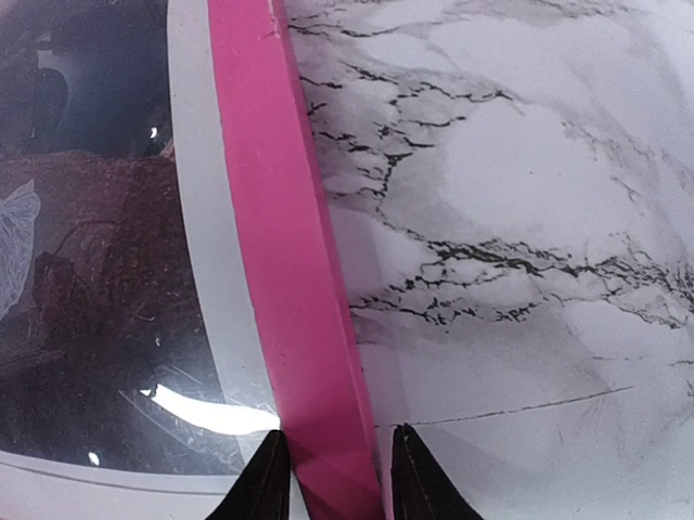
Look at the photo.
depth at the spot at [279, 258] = 3.5 inches.
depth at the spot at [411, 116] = 4.0 inches.
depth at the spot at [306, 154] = 3.5 inches.
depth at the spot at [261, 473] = 2.7 inches.
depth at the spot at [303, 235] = 3.5 inches.
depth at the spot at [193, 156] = 4.1 inches.
